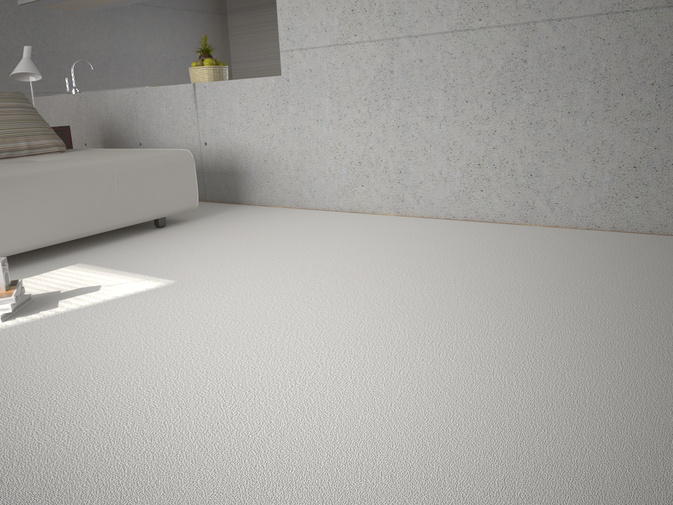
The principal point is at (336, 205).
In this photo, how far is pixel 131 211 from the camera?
3.73m

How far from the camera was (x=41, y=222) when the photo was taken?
127 inches

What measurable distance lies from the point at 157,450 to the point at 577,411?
1.06 meters

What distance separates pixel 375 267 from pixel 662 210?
1618 millimetres

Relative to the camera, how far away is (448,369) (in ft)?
5.75

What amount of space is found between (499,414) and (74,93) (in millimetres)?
5557

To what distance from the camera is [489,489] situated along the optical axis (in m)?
1.22

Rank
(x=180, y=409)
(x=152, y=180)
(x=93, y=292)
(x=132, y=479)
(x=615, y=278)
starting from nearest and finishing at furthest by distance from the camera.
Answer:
(x=132, y=479), (x=180, y=409), (x=615, y=278), (x=93, y=292), (x=152, y=180)

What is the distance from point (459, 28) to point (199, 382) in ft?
8.83

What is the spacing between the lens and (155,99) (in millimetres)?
5188

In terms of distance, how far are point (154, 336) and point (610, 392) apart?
4.98 ft

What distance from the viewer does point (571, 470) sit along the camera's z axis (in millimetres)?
1262

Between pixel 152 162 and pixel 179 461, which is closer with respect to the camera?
pixel 179 461

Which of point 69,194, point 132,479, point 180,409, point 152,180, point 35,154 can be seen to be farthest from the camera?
point 35,154

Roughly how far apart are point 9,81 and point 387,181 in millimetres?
5310

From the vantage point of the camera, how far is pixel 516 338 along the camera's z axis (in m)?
1.94

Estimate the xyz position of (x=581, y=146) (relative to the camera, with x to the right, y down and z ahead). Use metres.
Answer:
(1.39, -0.34, 3.30)

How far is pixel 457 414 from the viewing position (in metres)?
1.50

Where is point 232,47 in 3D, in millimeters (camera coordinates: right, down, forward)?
(-1767, -2701, 9918)

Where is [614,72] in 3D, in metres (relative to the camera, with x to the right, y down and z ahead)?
(1.50, -0.72, 3.14)

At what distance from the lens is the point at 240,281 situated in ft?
8.95

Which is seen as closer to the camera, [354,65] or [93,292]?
[93,292]

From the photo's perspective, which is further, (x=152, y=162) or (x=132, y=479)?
(x=152, y=162)
